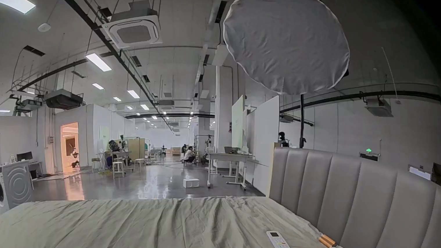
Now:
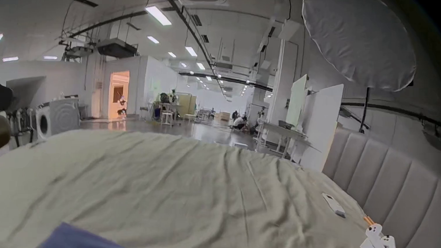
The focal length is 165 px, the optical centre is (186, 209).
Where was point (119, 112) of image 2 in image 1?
[73, 165]
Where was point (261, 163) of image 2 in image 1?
[199, 216]
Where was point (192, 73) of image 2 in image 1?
[138, 114]
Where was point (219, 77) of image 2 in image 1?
[164, 114]
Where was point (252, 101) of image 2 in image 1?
[199, 131]
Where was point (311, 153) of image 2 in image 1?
[261, 170]
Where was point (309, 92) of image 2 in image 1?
[248, 111]
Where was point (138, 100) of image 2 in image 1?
[90, 151]
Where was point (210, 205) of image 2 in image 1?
out of view
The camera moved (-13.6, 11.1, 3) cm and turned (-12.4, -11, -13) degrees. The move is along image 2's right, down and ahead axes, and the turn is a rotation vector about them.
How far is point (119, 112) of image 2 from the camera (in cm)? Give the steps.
Same point in image 1: (73, 165)
Lens distortion: too large to triangulate
Estimated depth ≈ 620.0 cm
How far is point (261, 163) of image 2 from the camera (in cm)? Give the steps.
Same point in image 1: (199, 216)
Lens distortion: too large to triangulate
Estimated depth ≈ 68.8 cm
